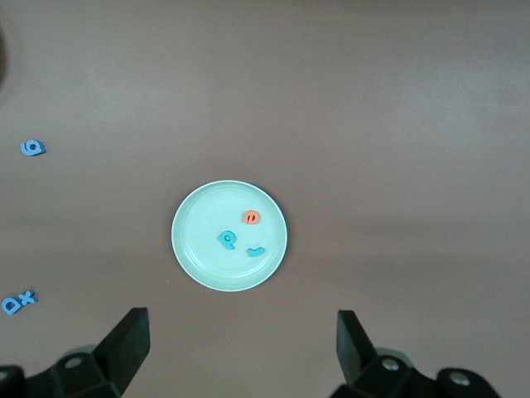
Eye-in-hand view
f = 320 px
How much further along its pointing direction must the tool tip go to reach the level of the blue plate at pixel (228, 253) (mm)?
Approx. 407 millimeters
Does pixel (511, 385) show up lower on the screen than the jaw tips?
Yes
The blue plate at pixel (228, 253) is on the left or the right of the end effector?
Left
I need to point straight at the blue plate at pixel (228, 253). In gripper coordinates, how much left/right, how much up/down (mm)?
Left by 54 millimeters; down by 83 millimeters
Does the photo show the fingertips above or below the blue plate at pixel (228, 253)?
Below
